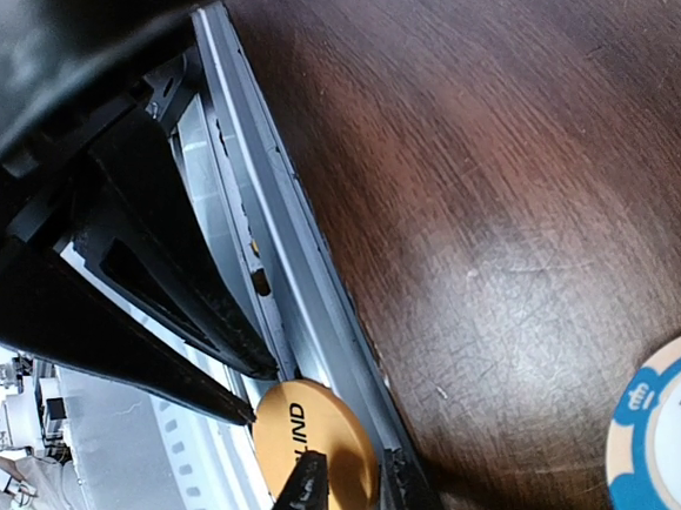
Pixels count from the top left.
[request] Please report the distance between the lens and point [425, 163]. Use centimeters. Round it.
[reply] 9
[request] Let me check the distance from point [493, 343] to point [425, 163]. Use centimeters. Round it.
[reply] 4
[request] How big is the depth gap between point [245, 464] and point [364, 495], in centimeters? Round it.
[reply] 4
[request] Let me know the depth of point [493, 343]. Use centimeters. Round it.
[reply] 7
[request] what depth is point [509, 75] at
Use centimeters. Round it.
[reply] 7
[request] What is the distance between the camera and point [398, 400], in centimeters? Round it.
[reply] 9
